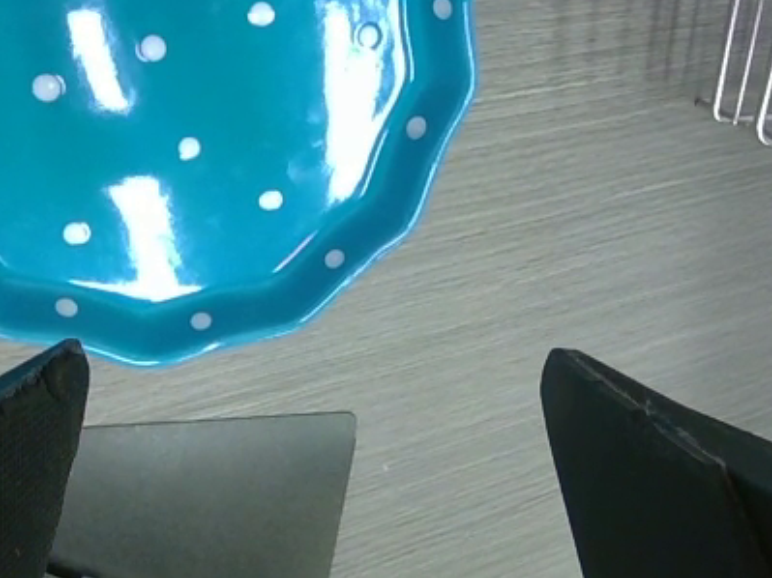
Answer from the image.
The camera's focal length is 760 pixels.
From the viewpoint of this photo, the teal plate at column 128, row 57 is 226 mm away.
For the fingers to line up with the teal plate, the hand should shift 58 mm to the left.
